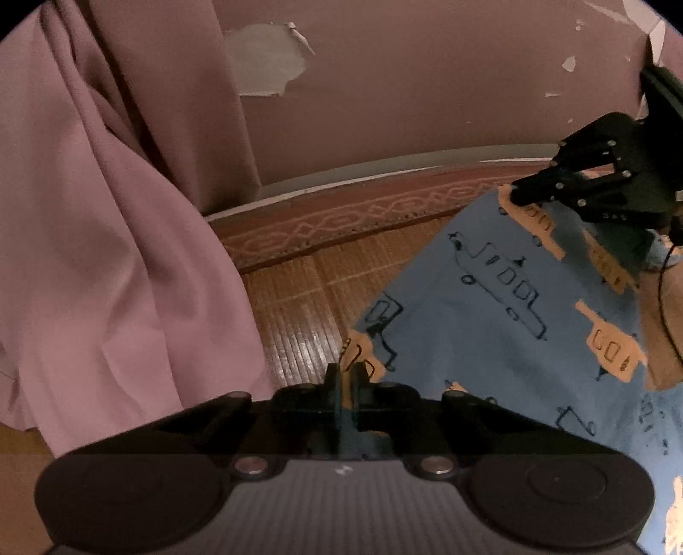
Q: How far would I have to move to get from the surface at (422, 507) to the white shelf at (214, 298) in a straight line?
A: White shelf not found.
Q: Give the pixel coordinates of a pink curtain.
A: (107, 235)
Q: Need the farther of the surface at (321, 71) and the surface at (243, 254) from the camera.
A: The surface at (321, 71).
